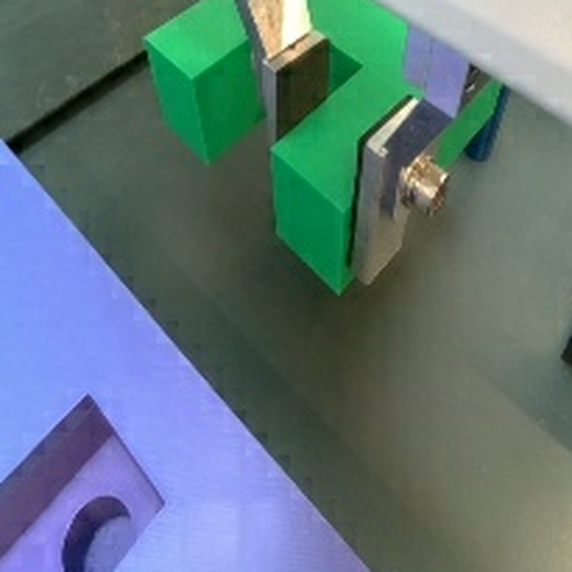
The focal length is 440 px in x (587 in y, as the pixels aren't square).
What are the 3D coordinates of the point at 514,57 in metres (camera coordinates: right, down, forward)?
(0.033, -0.024, 0.061)

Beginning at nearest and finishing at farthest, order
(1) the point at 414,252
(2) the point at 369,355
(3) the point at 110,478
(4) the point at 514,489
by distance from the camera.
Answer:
(3) the point at 110,478
(4) the point at 514,489
(2) the point at 369,355
(1) the point at 414,252

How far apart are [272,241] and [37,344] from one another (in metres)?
0.114

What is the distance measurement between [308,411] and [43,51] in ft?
0.719

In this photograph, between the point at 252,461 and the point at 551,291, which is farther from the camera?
the point at 551,291

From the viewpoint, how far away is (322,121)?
148 millimetres

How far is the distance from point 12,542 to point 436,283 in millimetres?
174

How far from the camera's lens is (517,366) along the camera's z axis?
178 millimetres

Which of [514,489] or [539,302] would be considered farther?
[539,302]

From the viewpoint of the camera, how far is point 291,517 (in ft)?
0.334

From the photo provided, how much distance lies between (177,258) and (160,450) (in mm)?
112

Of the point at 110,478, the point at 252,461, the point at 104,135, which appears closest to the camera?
the point at 252,461

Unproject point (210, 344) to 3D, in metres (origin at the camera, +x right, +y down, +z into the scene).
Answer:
(-0.032, 0.019, 0.189)

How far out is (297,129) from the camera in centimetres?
14.6

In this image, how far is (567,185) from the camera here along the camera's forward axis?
22.8cm

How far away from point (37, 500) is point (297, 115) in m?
0.118

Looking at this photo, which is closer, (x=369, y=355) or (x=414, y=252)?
(x=369, y=355)

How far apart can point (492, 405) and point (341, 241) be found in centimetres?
8.8

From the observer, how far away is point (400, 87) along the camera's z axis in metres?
0.156

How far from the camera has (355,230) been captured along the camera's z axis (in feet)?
0.431

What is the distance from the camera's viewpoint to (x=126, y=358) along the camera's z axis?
0.406 ft

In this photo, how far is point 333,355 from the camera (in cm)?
18.4

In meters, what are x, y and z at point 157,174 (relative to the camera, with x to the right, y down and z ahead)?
(-0.070, -0.045, 0.241)
